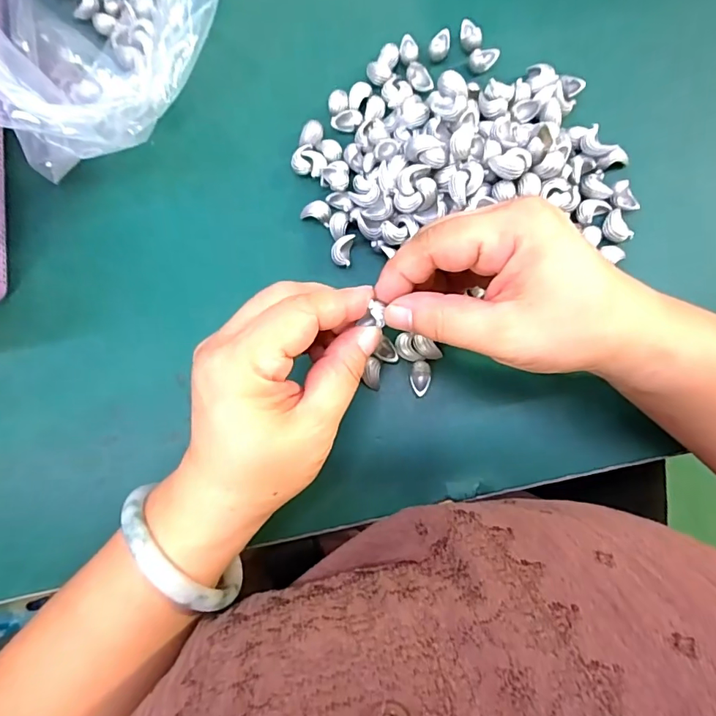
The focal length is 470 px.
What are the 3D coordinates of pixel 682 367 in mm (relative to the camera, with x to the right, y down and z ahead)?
(133, 4, 190)

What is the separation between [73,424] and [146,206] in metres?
0.149

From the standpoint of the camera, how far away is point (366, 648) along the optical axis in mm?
161

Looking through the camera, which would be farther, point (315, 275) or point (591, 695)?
point (315, 275)

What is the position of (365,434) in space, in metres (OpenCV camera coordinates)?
(0.005, 0.046, 0.283)

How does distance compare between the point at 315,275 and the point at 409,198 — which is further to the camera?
the point at 315,275

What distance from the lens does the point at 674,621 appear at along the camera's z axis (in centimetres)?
14.5

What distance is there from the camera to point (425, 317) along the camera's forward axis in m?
0.204

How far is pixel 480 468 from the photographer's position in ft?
0.888

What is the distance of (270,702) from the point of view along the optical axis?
0.151m

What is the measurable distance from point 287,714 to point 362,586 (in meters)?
0.052

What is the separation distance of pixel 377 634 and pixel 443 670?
0.025 metres

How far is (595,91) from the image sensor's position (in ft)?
0.977

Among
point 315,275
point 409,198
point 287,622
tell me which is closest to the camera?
point 287,622

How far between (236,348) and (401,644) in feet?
0.397

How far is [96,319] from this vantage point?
308mm

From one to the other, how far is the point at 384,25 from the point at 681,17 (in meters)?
0.189

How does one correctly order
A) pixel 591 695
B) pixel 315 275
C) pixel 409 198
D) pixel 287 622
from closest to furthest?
pixel 591 695, pixel 287 622, pixel 409 198, pixel 315 275

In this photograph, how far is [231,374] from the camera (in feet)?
0.578

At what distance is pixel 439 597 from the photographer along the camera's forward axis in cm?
16.9

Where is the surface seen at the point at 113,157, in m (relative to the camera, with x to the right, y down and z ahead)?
(-0.165, -0.136, 0.314)

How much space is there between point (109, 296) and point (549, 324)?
0.896 feet
